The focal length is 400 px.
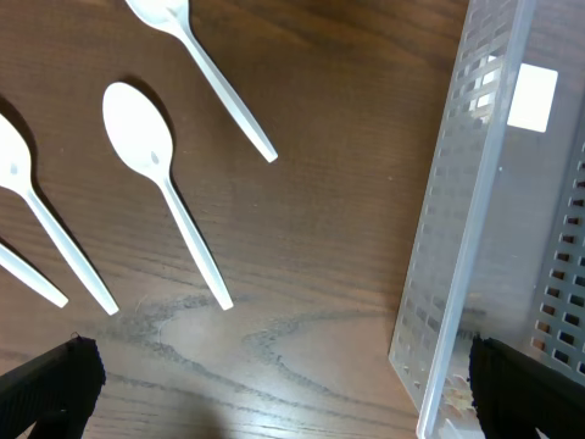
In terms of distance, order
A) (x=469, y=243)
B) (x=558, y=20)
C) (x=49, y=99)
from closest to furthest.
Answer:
(x=469, y=243), (x=49, y=99), (x=558, y=20)

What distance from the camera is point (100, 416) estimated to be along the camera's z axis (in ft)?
0.922

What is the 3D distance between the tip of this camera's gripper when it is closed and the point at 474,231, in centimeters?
15.1

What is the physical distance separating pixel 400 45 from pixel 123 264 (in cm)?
24.7

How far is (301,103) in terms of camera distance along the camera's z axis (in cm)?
27.6

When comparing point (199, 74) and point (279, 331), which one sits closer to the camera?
point (199, 74)

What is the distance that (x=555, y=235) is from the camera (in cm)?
29.9

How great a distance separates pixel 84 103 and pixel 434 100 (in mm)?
242

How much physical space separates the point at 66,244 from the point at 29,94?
0.102 metres

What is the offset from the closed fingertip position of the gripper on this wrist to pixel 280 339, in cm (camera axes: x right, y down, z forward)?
(-0.5, 5.4, 19.6)

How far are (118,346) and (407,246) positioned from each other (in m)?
0.221

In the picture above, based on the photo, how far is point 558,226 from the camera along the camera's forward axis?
0.298 m

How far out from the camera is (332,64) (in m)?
0.275

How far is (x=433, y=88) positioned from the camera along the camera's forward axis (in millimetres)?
286

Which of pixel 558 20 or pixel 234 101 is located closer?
pixel 234 101

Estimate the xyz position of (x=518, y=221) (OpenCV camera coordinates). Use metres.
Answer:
(0.170, 0.001, 0.301)

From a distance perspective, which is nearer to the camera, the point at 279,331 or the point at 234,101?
the point at 234,101

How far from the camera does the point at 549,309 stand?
0.299 meters

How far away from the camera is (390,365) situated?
0.994ft

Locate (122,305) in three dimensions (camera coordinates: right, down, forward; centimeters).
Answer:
(-12.0, 6.1, 27.5)

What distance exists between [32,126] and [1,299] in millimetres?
121

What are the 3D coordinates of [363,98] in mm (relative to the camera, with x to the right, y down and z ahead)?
(50, -85, 280)

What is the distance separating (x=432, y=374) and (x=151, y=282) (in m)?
0.189

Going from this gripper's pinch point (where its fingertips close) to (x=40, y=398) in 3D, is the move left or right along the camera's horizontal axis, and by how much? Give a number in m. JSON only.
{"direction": "left", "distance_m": 0.044}

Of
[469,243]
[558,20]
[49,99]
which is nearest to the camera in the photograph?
[469,243]

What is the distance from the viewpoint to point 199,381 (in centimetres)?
28.7

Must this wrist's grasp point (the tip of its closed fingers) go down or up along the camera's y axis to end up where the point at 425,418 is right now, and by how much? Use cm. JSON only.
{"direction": "down", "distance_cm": 7.5}
